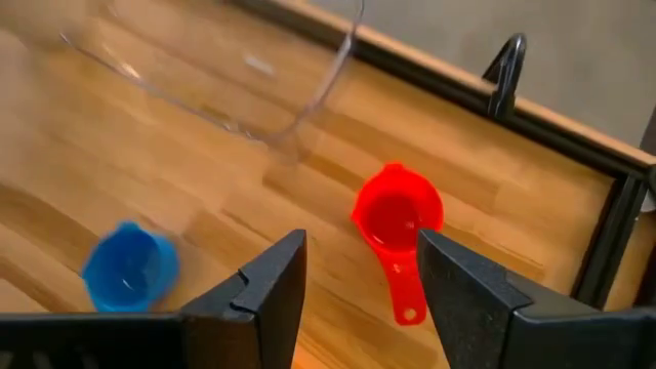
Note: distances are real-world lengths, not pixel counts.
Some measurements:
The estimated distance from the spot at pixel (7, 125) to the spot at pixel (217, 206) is 289mm.
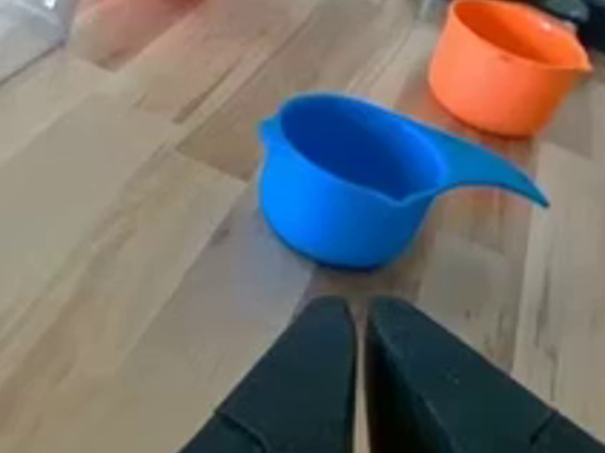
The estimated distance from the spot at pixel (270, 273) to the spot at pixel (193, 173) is 69mm.
